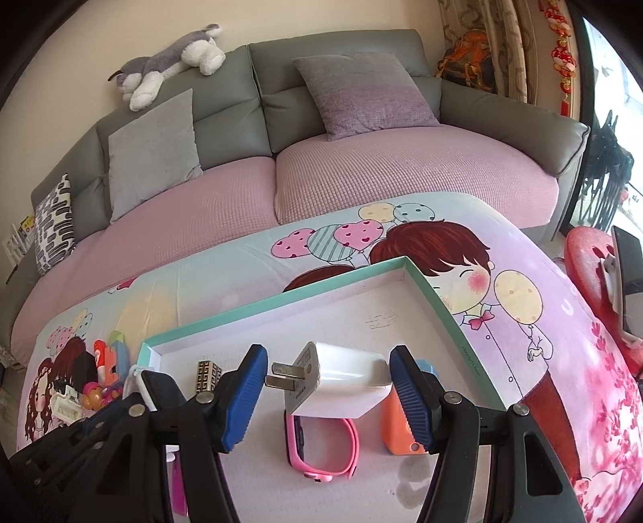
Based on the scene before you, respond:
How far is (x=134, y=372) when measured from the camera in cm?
11.4

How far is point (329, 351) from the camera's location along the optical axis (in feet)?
0.355

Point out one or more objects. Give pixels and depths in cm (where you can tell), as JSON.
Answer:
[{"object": "pink band", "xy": [322, 447]}, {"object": "white charger", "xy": [342, 378], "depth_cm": 10.0}, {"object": "sofa", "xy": [241, 193], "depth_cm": 51.6}]

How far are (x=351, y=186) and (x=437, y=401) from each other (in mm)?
424

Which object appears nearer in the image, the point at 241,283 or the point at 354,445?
the point at 354,445

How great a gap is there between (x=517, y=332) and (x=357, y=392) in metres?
0.170

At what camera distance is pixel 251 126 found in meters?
0.740

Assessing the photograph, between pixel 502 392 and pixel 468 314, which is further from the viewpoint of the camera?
pixel 468 314

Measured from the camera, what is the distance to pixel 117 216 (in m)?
0.617

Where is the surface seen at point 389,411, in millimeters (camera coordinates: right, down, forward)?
(42, 85, 146)

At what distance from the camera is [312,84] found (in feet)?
2.047

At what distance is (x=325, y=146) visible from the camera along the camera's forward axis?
61.0 centimetres

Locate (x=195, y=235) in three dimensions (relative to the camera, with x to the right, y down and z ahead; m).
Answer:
(-0.250, -0.092, 0.419)

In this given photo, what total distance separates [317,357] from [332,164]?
1.602 feet

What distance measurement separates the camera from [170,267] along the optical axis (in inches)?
13.65

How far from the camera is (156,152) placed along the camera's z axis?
59.3 centimetres

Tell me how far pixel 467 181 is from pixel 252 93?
849mm

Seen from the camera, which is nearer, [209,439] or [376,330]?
[209,439]
